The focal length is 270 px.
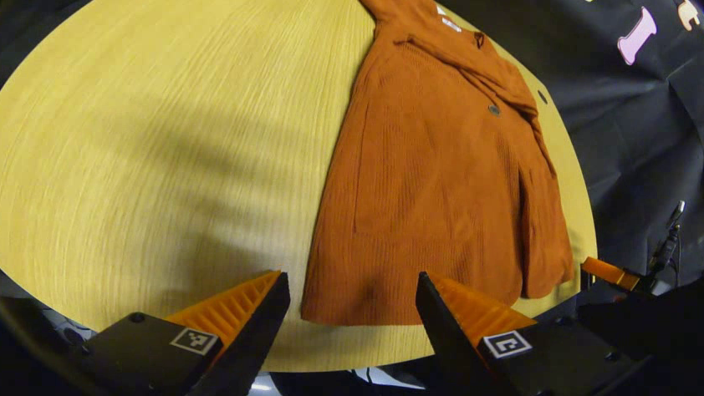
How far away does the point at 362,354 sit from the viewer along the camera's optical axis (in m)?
0.167

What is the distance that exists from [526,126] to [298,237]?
0.445m

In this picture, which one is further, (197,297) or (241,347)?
(197,297)

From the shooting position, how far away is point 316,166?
0.192 m

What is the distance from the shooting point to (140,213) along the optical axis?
0.123m

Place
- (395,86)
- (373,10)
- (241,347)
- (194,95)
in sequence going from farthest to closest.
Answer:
1. (373,10)
2. (395,86)
3. (194,95)
4. (241,347)

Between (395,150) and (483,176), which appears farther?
(483,176)

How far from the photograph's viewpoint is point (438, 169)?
0.792 feet

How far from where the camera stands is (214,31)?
17.4 cm

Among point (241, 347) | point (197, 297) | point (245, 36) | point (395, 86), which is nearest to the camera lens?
point (241, 347)

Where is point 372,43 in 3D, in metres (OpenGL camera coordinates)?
(0.024, 0.212, -0.274)

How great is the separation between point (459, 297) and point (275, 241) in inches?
4.46

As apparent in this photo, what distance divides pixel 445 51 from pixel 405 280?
0.352 metres

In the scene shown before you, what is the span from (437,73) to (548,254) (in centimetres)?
32.1

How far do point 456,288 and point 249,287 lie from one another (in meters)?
0.106

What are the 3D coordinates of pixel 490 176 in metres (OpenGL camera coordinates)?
(0.160, 0.025, -0.280)

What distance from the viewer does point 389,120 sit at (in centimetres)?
23.2

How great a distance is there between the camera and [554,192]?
370mm

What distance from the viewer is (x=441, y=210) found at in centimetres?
22.8

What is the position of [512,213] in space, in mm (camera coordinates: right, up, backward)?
(194, -26, -283)

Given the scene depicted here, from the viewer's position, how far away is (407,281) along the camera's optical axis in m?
0.192

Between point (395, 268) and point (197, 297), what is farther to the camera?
point (395, 268)

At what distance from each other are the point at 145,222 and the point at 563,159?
0.806 m
